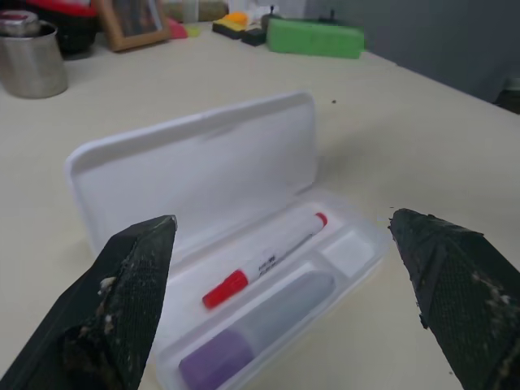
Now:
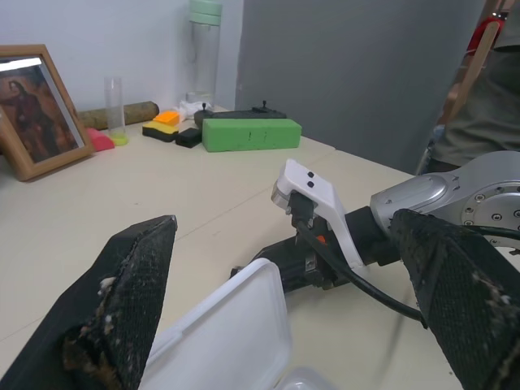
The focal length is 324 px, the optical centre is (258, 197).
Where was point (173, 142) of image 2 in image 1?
[239, 40]
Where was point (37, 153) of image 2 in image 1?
[126, 29]
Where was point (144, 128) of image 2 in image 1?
[214, 25]
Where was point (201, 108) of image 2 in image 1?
[268, 11]
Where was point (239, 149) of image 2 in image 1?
[300, 53]
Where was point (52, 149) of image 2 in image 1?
[136, 28]
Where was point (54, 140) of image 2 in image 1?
[139, 21]
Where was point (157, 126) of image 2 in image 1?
[226, 23]
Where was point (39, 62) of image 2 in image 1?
out of view
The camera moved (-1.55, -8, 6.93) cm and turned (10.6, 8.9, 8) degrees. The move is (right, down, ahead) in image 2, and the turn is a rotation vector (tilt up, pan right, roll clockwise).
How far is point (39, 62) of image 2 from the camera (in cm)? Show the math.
Match in image 1: out of view, so can't triangulate
Depth by eye ≈ 47.9 cm
